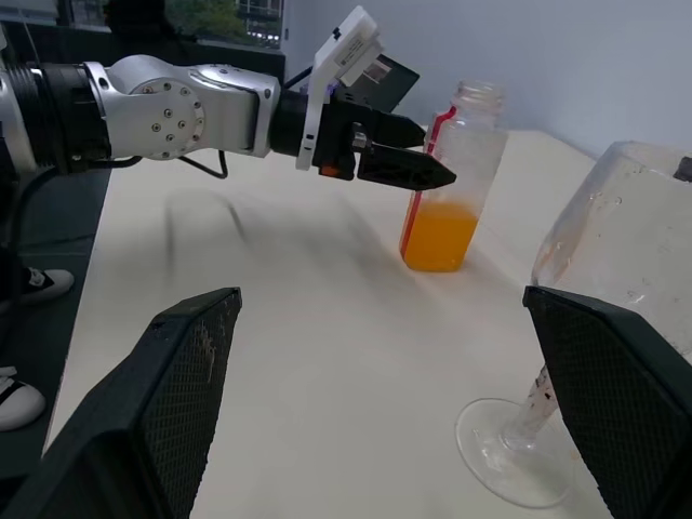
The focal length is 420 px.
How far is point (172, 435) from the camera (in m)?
0.06
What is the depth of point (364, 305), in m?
0.33
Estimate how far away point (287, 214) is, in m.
0.43
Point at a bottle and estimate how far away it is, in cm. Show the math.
Pixel: (465, 140)
Endpoints: (432, 271), (480, 82)
Size in pixels = √((480 - 432)² + (271 - 82)²) = 195 px
True size ≈ 16.1 cm
Depth = focal length × true size / size in pixels = 420 × 16.1 / 195 = 34.7 cm
